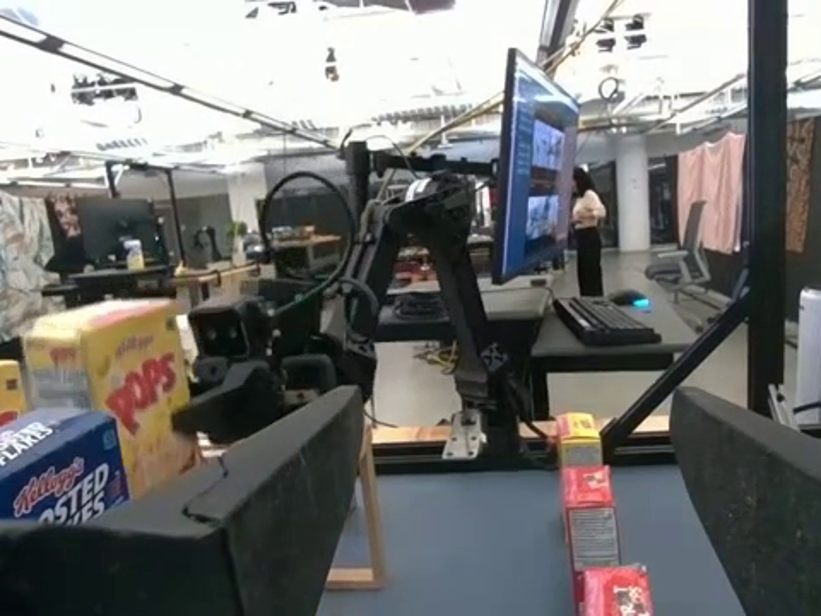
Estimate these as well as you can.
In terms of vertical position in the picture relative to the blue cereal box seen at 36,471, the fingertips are further up.
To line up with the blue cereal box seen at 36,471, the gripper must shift left.
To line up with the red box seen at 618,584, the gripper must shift right.
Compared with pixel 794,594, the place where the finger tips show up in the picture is higher.
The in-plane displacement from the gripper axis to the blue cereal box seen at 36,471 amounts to 16.7 cm left and 6.6 cm down.
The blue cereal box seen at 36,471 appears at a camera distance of 19.9 cm.
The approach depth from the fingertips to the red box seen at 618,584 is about 17.5 cm.
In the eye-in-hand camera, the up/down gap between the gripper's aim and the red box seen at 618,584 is 22.7 cm down.
